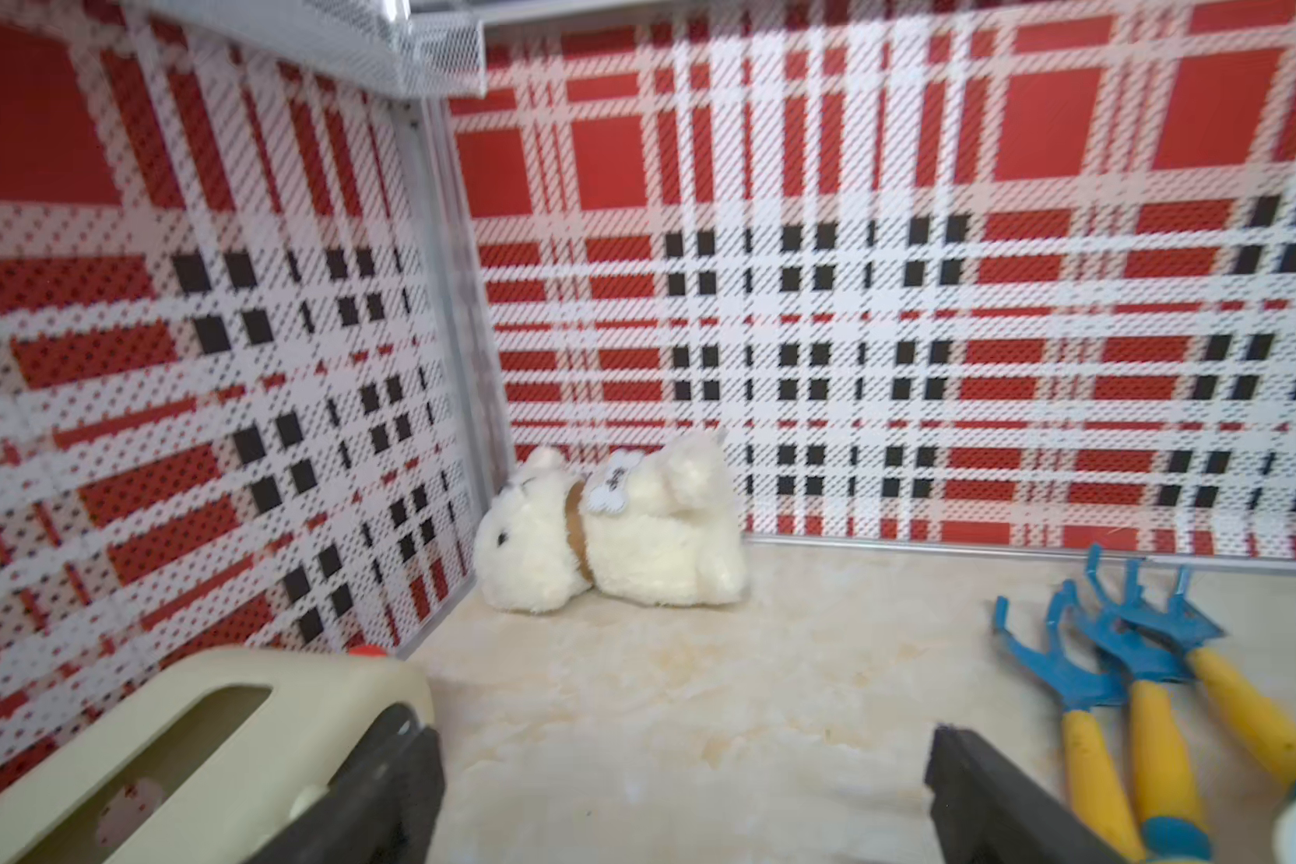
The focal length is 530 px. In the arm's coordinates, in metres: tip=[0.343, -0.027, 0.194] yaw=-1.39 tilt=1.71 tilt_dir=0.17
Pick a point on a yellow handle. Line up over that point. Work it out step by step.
Yellow handle: at (1256, 718)
Spot straight below the gripper: below the image
Offset right in the image ≈ 0.305 m
Offset up in the image ≈ 0.152 m
Image right, in the arm's axes = (cos(yaw), sin(yaw)) = (cos(-1.39), sin(-1.39)) = (0.180, -0.984)
Image up, in the arm's axes = (-sin(yaw), cos(yaw)) = (0.984, 0.180)
Move = offset right * image right + offset up * image up = 0.305 * (0.180, -0.984) + 0.152 * (0.984, 0.180) = (0.204, -0.273) m
New position = tip + move = (0.343, -0.027) + (0.204, -0.273) = (0.547, -0.300) m
Length of the move = sqrt(0.204^2 + (-0.273)^2) = 0.341 m
Already lined up (within 0.02 m)? 0.341 >= 0.02, so no
